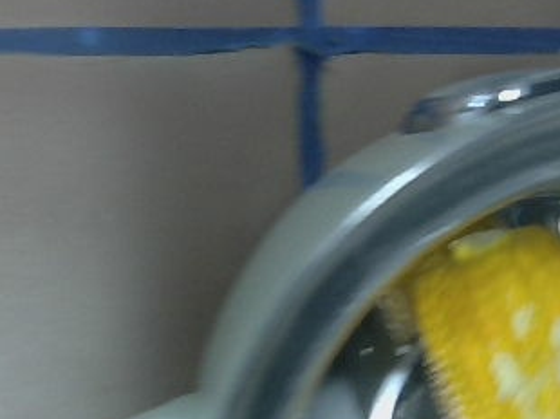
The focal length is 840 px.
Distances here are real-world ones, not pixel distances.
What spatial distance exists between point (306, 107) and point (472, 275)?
11.8 centimetres

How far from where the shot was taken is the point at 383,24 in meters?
0.315

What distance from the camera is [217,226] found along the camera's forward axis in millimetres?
316

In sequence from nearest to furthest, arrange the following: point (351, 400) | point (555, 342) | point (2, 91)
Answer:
point (555, 342), point (351, 400), point (2, 91)

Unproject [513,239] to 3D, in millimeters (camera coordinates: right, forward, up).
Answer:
(63, 221, -8)

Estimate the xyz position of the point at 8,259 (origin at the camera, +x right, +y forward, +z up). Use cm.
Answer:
(-9.9, 31.4, -1.9)

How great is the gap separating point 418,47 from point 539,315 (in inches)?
5.19

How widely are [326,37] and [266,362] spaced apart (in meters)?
0.164

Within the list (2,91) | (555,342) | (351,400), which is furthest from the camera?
(2,91)

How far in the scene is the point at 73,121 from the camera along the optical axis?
31.3 cm

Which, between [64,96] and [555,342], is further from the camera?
[64,96]

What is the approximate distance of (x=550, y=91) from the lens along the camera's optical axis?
0.618 feet

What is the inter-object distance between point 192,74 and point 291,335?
0.154 metres

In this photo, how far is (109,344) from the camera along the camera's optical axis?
0.316 m

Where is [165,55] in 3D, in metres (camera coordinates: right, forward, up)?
(-0.041, 0.313, 0.055)

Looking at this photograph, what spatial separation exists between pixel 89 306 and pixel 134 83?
0.273 ft

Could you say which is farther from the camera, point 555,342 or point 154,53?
point 154,53

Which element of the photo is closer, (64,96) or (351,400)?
(351,400)

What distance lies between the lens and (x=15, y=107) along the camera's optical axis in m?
0.312

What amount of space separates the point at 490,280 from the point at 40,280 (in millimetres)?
173

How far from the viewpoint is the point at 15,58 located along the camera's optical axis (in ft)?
1.023

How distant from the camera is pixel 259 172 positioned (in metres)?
0.315

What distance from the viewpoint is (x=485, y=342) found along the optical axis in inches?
8.63
